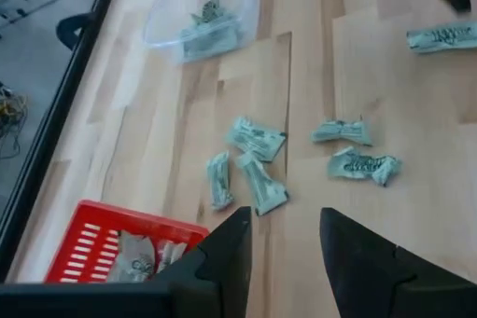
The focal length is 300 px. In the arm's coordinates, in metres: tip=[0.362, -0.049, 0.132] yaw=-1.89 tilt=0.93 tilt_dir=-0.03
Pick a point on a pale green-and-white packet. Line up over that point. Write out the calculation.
Pale green-and-white packet: at (460, 34)
Spot straight below the gripper: (340, 278)
Error right in the picture ≈ 0.122 m
Error up in the picture ≈ 0.171 m
Picture right, in the arm's axes = (cos(yaw), sin(yaw)) = (cos(-1.89), sin(-1.89)) = (-0.314, -0.949)
Picture up, in the arm's axes = (-sin(yaw), cos(yaw)) = (0.949, -0.314)
Move = error right × picture right + error up × picture up = 0.122 × (-0.314, -0.949) + 0.171 × (0.949, -0.314) = (0.124, -0.169) m
Goal = tip + move = (0.362, -0.049) + (0.124, -0.169) = (0.486, -0.218) m
Length of the move = √(0.124² + (-0.169)²) = 0.210 m
Lined up before moving (within 0.02 m)? 0.210 ≥ 0.02, so no
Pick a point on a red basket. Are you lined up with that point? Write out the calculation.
Red basket: at (83, 261)
Spot straight below the gripper: (340, 278)
Error right in the picture ≈ -0.224 m
Error up in the picture ≈ 0.026 m
Picture right, in the arm's axes = (cos(yaw), sin(yaw)) = (cos(-1.89), sin(-1.89)) = (-0.314, -0.949)
Picture up, in the arm's axes = (-sin(yaw), cos(yaw)) = (0.949, -0.314)
Move = error right × picture right + error up × picture up = -0.224 × (-0.314, -0.949) + 0.026 × (0.949, -0.314) = (0.095, 0.204) m
Goal = tip + move = (0.362, -0.049) + (0.095, 0.204) = (0.457, 0.155) m
Length of the move = √(0.095² + 0.204²) = 0.225 m
Lined up (within 0.02 m)? 0.225 ≥ 0.02, so no
